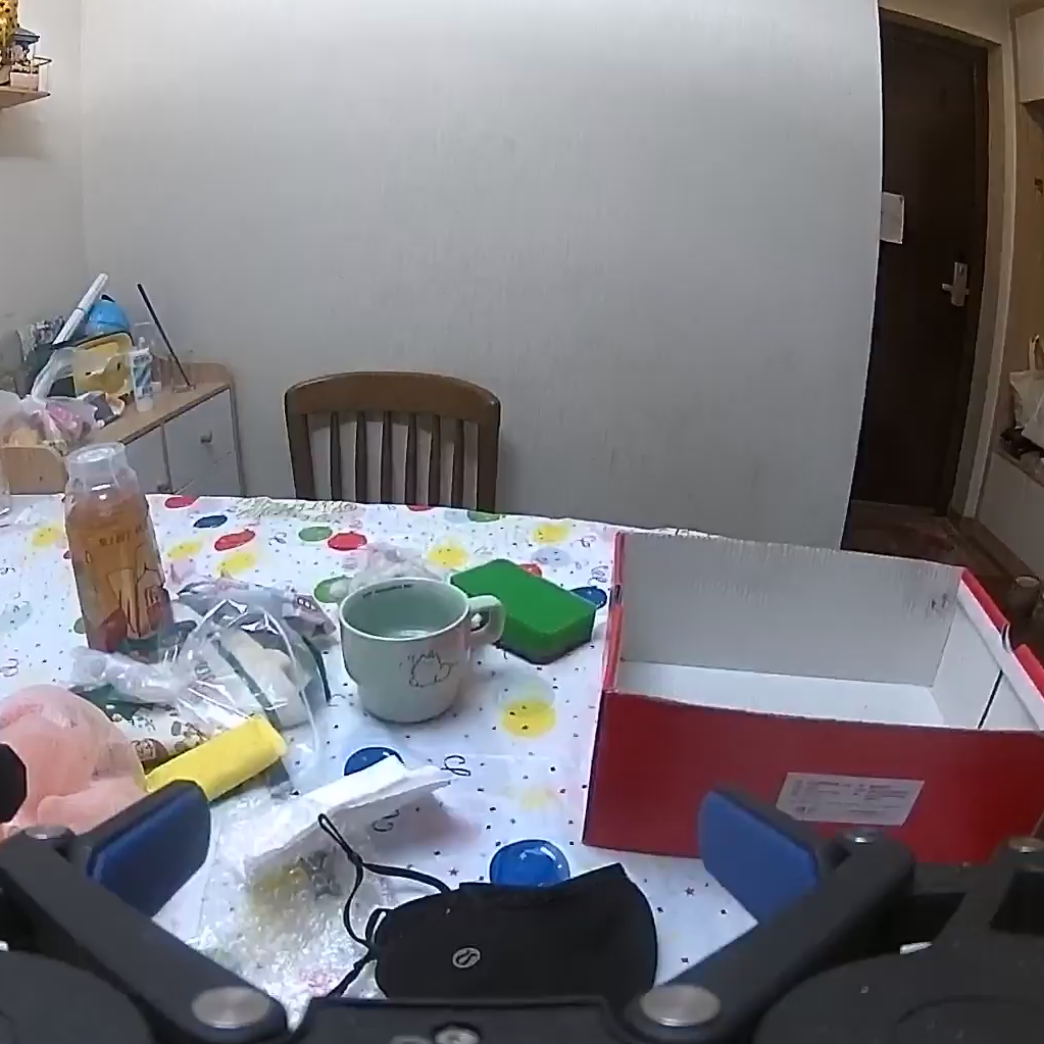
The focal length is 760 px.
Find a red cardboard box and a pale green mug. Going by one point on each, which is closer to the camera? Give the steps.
Red cardboard box: at (841, 687), depth: about 51.9 cm
Pale green mug: at (399, 645), depth: about 45.9 cm
Compare the depths: 45.9 < 51.9
Answer: pale green mug
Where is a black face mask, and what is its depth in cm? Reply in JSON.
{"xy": [580, 935], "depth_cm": 32.8}
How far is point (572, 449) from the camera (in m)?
1.426
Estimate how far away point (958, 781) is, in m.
0.320
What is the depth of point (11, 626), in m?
0.622
